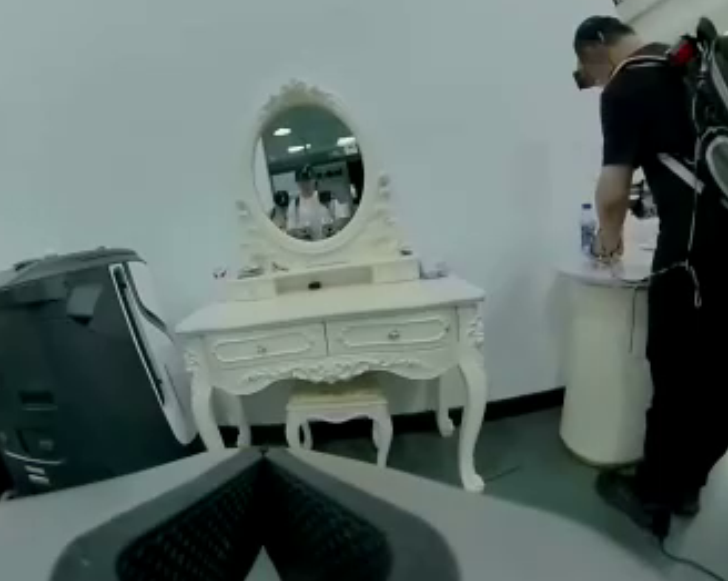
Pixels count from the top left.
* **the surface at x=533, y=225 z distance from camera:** 145.2 cm
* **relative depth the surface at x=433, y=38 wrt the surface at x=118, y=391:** 45.0 cm
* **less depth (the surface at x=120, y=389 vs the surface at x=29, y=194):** the surface at x=120, y=389
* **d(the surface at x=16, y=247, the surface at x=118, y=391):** 120.0 cm
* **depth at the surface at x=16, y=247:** 110.8 cm
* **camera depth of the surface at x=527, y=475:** 123.6 cm
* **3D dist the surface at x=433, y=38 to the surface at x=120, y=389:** 176.8 cm
